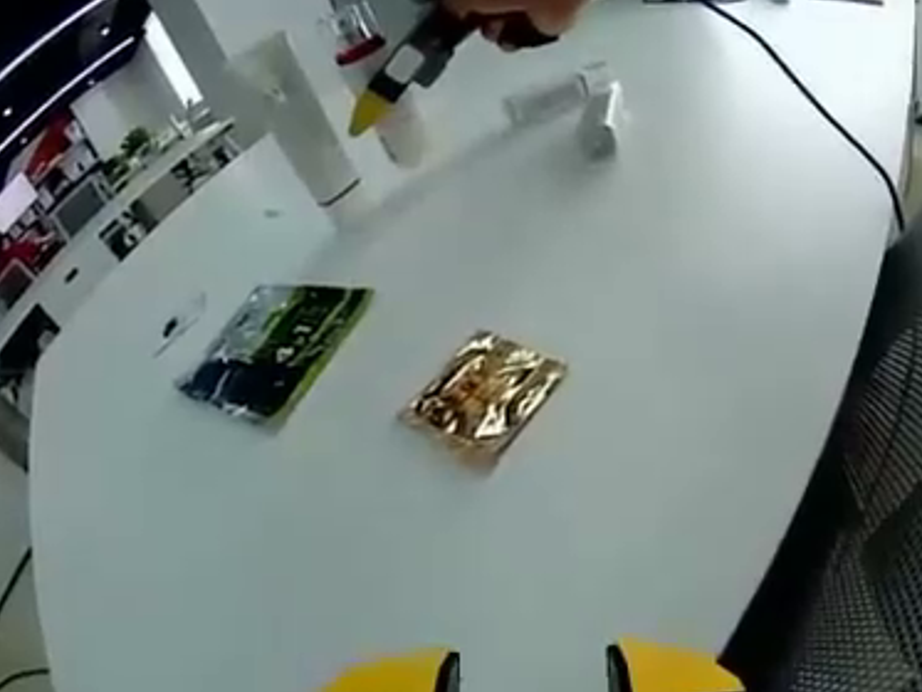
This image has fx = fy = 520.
<question>Listing them left to right as the camera sees them, which should I name first, the gold sachet near x=485, y=394 or the white tube?</question>
<answer>the white tube</answer>
<question>If you sort the white tube and the gold sachet near x=485, y=394 by x ascending, which is at index 0, the gold sachet near x=485, y=394 or the white tube?</question>
<answer>the white tube</answer>
